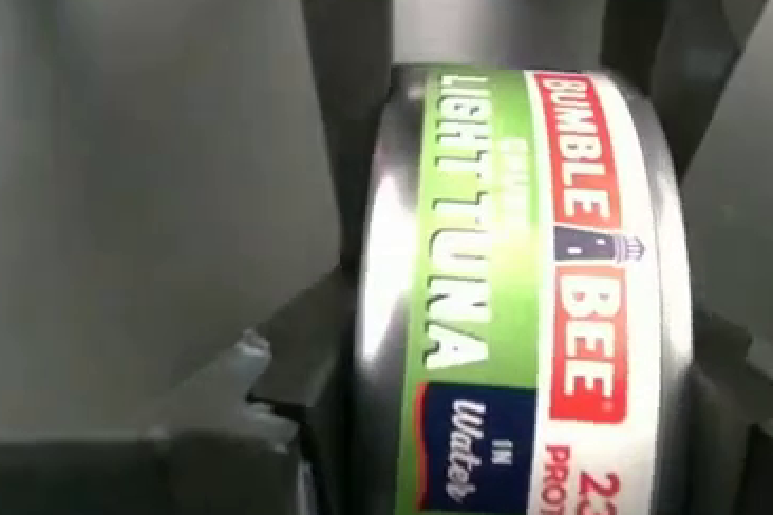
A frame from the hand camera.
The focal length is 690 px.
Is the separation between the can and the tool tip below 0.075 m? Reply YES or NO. YES
